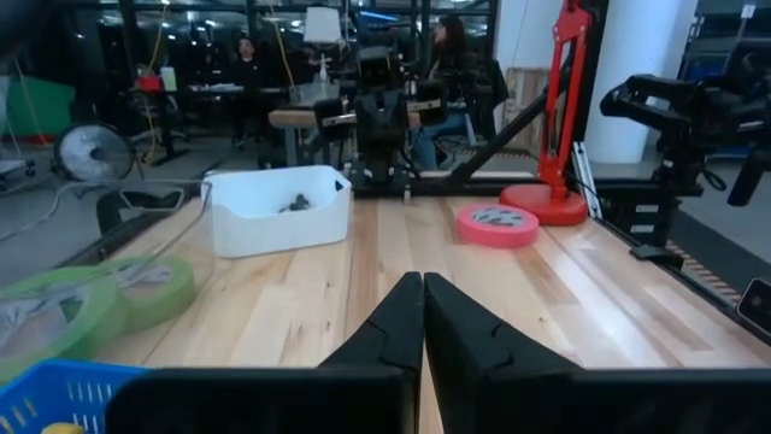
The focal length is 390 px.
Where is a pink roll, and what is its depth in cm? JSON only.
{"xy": [494, 224], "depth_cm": 57.1}
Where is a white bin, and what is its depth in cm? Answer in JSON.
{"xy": [255, 230], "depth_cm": 50.6}
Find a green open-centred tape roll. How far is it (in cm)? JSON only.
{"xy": [159, 291], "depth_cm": 39.3}
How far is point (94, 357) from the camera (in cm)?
31.8
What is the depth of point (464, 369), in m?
0.068
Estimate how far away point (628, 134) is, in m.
4.224
